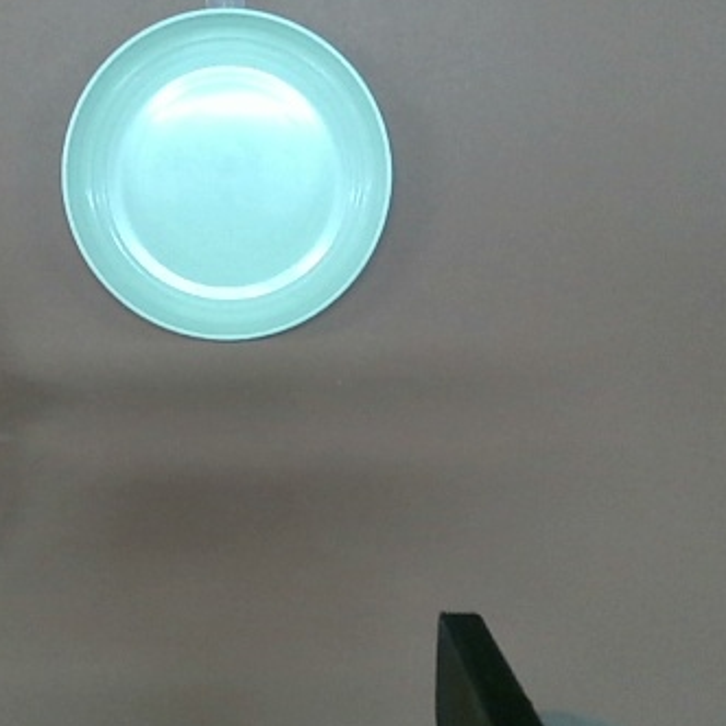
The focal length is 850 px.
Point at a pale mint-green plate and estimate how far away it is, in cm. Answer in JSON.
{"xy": [228, 156], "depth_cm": 52.4}
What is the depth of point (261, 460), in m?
0.557
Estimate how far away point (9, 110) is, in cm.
52.8
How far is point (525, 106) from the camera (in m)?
0.522
